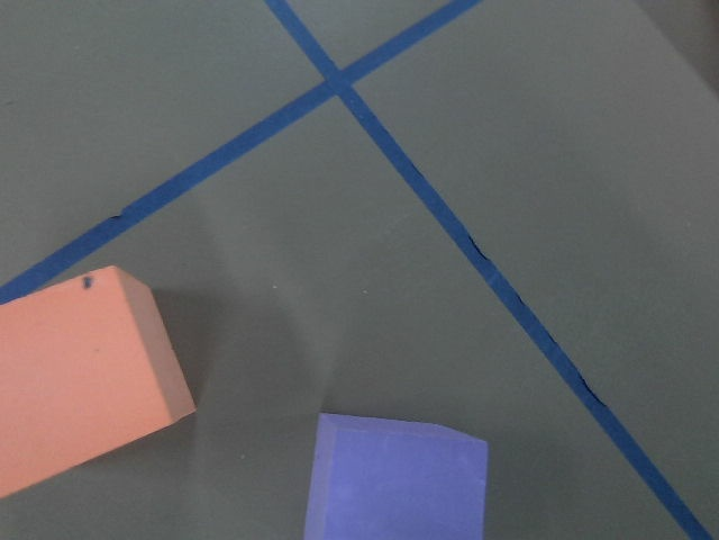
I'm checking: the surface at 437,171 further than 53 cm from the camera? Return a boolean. false
